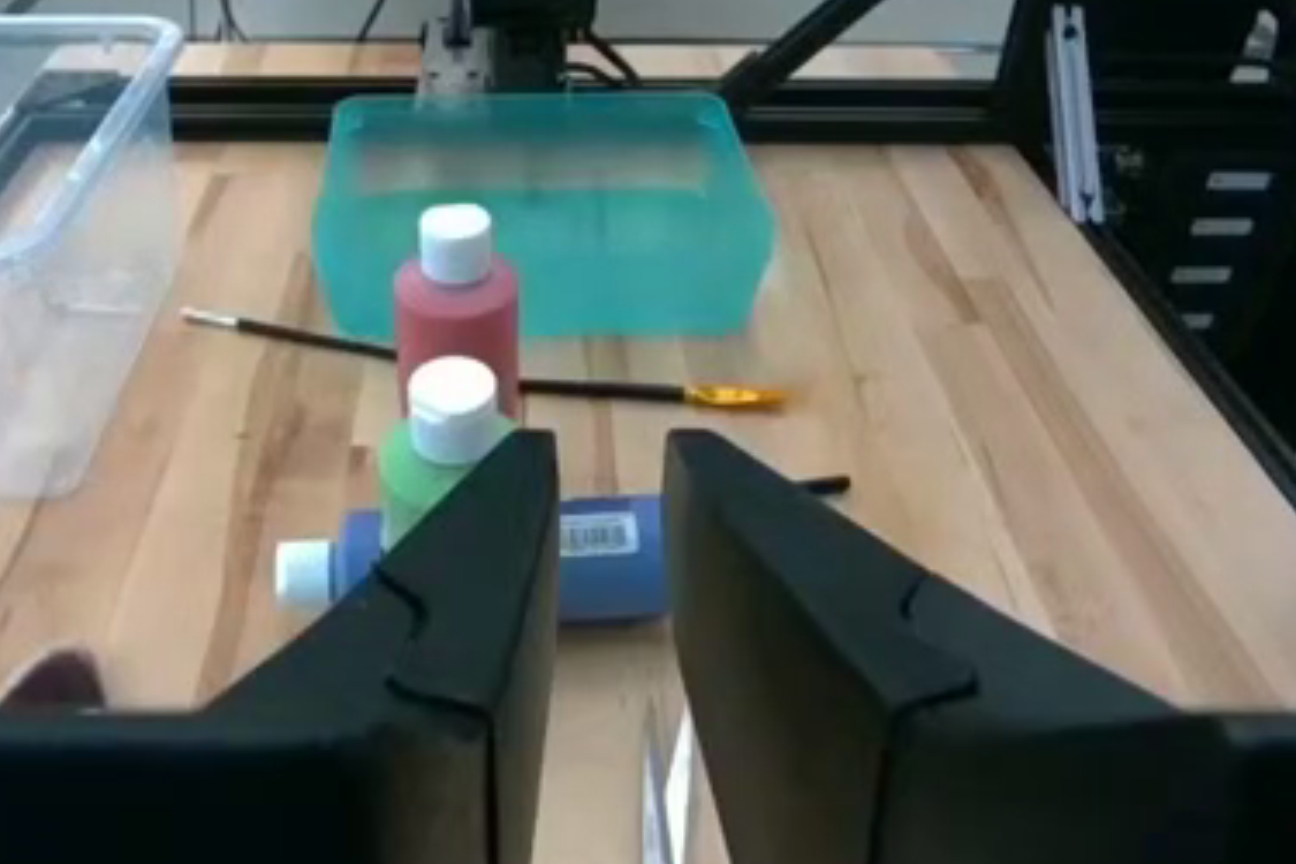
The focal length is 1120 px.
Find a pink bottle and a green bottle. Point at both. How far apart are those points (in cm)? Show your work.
Pink bottle: at (454, 281), depth ≈ 42.4 cm
Green bottle: at (454, 423), depth ≈ 33.4 cm
Gap across the image ≈ 4.2 cm
Depth gap = 42.4 - 33.4 = 9.0 cm
Total distance = √(gap across the image² + depth gap²) = √(4.2² + 9.0²) = 9.9 cm
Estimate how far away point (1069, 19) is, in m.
0.762
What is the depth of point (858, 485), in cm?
53.7
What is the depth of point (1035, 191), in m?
0.767
